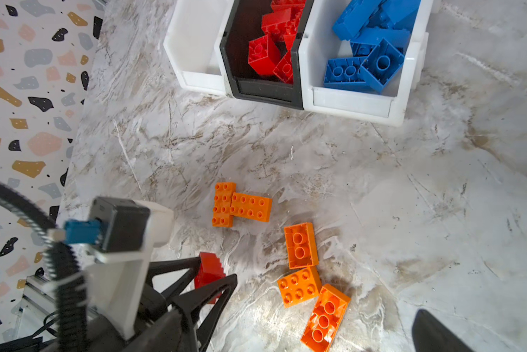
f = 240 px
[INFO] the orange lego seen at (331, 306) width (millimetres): 32
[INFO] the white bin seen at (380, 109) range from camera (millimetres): 253
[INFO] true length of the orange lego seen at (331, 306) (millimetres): 70
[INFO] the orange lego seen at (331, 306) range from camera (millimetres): 270
